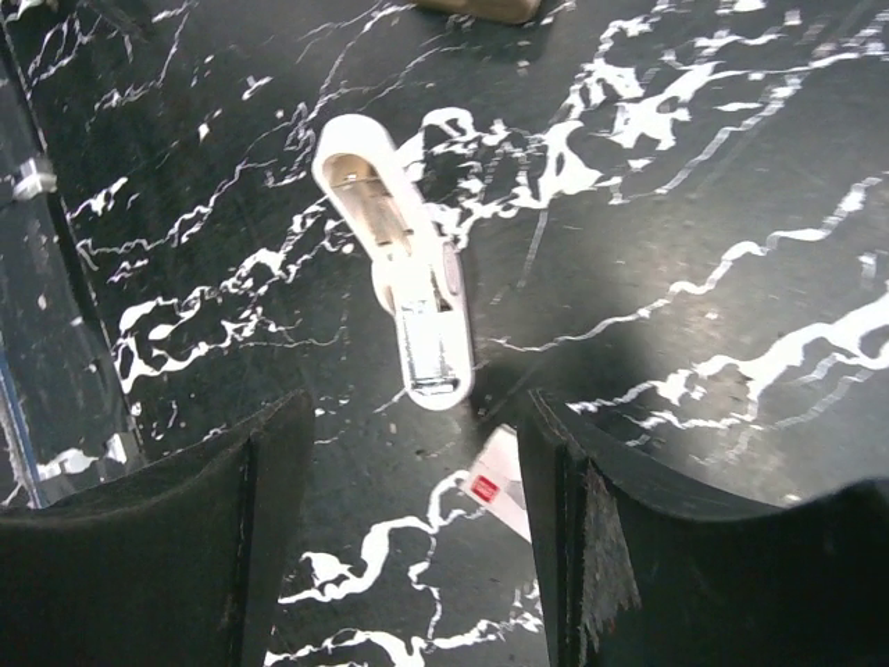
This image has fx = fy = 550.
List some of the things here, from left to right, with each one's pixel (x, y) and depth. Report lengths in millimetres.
1. white plastic stapler: [416, 273], 204 mm
2. white red card: [493, 481], 198 mm

